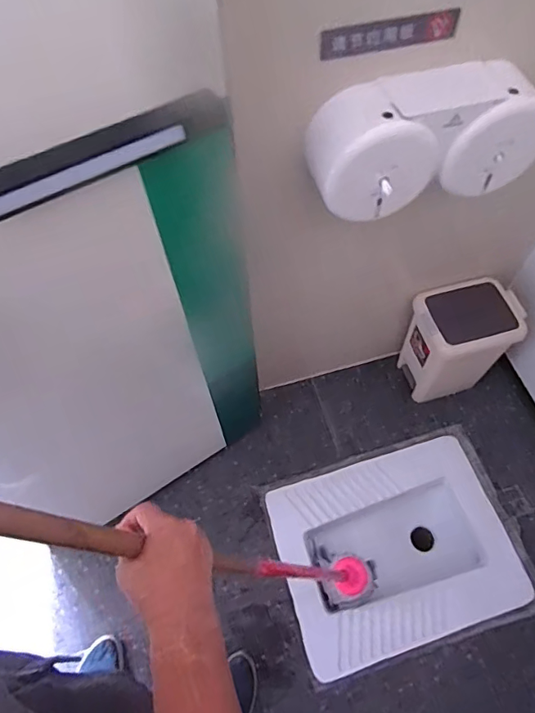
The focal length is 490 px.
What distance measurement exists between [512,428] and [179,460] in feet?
3.028

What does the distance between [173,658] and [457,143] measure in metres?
0.692

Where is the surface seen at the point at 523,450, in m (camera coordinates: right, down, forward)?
(0.713, 0.260, 1.325)

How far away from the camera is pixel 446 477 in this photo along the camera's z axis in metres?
1.368

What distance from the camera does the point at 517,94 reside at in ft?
2.064

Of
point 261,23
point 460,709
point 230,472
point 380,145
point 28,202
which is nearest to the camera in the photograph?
point 28,202

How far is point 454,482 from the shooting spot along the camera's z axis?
53.58 inches

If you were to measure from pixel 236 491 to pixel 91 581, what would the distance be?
0.400m

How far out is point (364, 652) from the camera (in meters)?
1.126

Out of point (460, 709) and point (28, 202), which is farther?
point (460, 709)

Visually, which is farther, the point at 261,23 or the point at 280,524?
the point at 280,524

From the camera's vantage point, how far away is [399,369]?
143.5 centimetres

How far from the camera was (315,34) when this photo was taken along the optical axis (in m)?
0.581

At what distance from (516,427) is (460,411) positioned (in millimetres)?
157

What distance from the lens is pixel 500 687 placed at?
3.542 ft

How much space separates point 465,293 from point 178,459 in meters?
0.845

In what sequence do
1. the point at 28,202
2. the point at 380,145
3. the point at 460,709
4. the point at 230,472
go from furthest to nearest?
the point at 230,472 > the point at 460,709 > the point at 380,145 > the point at 28,202

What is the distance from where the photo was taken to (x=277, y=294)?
1242 millimetres

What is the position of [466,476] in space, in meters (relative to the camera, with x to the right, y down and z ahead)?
(0.560, 0.334, 1.352)

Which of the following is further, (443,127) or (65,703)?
(443,127)

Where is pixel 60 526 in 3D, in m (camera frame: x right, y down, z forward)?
(-0.152, 0.124, 0.373)

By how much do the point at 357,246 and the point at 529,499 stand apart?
2.655 feet

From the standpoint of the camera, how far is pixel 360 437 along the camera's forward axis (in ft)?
4.517
